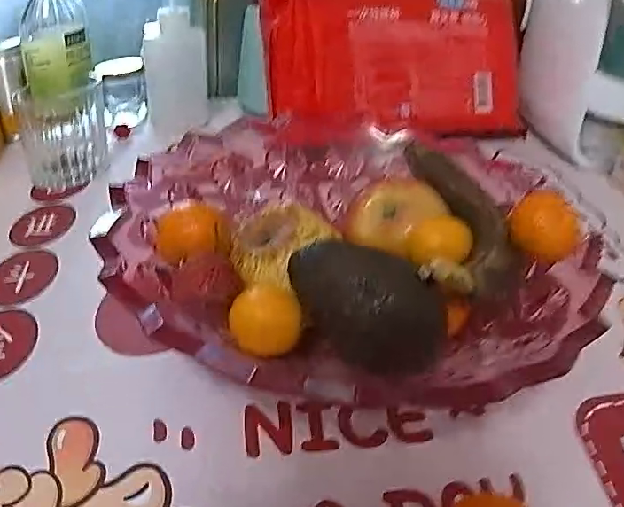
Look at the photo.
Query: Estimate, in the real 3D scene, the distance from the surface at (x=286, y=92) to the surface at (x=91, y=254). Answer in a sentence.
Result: It comes to 22.3 centimeters.
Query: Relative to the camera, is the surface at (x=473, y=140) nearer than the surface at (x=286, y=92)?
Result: no
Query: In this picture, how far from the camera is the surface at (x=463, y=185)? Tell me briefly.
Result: About 33.0 centimeters from the camera.
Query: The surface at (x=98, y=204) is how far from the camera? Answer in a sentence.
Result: It's about 42.1 centimeters away.
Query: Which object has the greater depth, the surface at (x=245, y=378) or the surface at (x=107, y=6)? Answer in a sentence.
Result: The surface at (x=107, y=6) lies farther out.
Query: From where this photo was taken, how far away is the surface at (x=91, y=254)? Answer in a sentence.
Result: The surface at (x=91, y=254) sits about 36.2 centimeters away.
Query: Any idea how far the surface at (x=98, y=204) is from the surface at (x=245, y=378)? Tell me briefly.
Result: Just about 29.1 centimeters.
